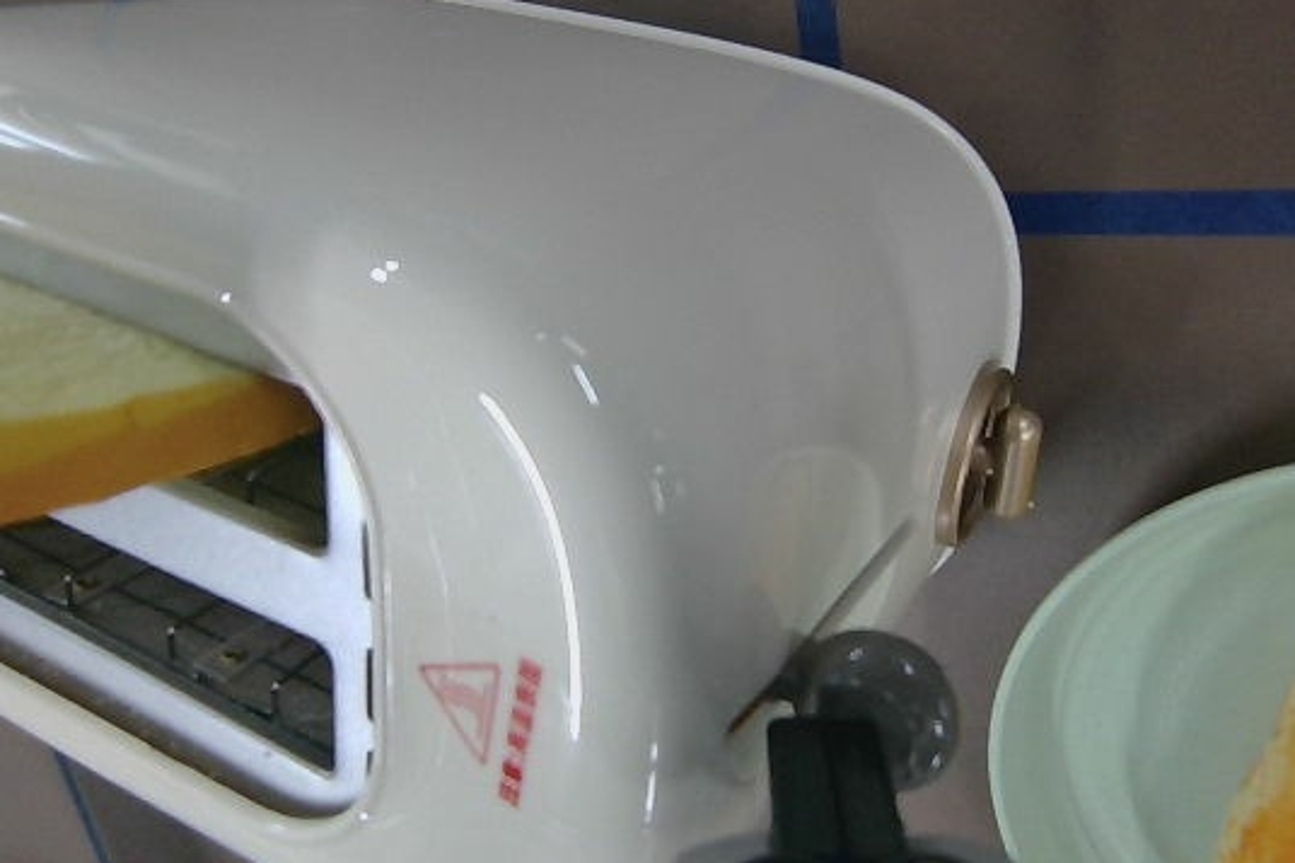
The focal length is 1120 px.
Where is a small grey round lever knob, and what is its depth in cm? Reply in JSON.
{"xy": [892, 702], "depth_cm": 15.2}
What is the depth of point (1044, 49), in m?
0.24
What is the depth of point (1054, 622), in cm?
27.0
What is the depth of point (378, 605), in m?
0.15
